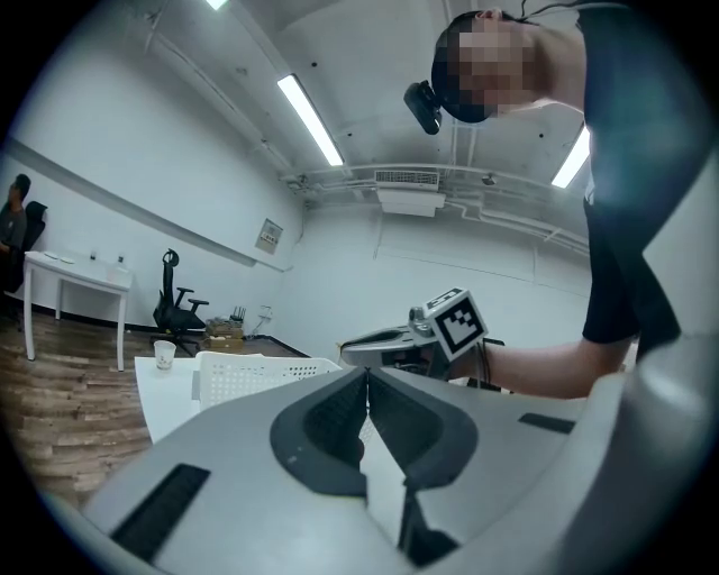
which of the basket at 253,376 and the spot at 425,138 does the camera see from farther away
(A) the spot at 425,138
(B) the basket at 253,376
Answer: A
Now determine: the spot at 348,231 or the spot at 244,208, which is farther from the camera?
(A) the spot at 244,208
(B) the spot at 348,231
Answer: B
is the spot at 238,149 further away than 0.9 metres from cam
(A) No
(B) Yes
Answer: B
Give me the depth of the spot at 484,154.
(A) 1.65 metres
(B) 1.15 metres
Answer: A
